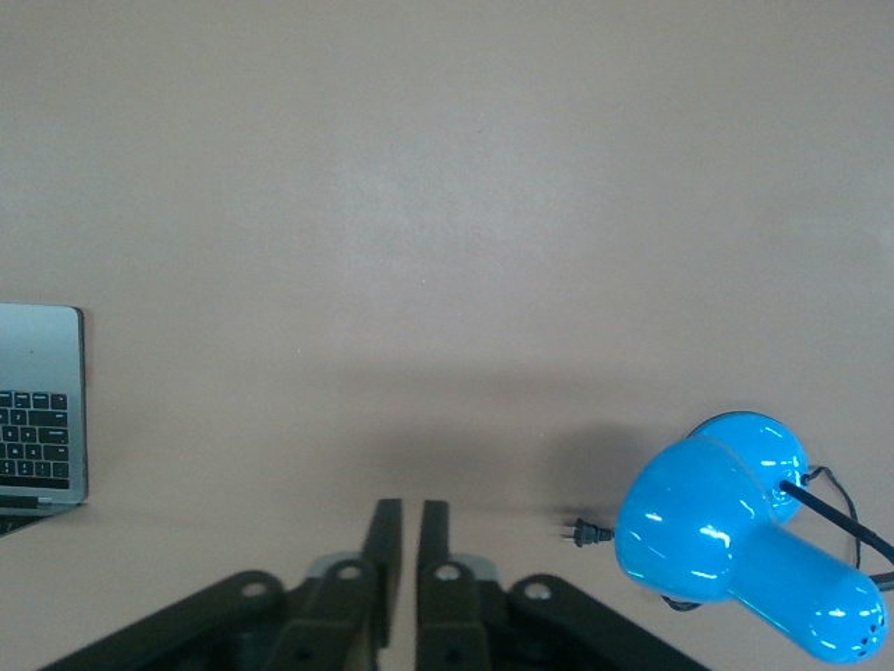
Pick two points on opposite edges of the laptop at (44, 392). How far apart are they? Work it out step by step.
True size: about 22.6 cm
Opposite edges: (44, 305), (44, 516)
Apparent size = 516 - 305 = 211 px
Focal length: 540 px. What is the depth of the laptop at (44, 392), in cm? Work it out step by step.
Distance = focal length * true size / apparent size = 540 * 22.6 / 211 = 57.8 cm
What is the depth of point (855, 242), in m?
0.54
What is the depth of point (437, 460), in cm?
56.7
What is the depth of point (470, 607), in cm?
10.6
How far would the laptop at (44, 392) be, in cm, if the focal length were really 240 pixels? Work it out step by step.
Distance = focal length * true size / apparent size = 240 * 22.6 / 211 = 25.7 cm
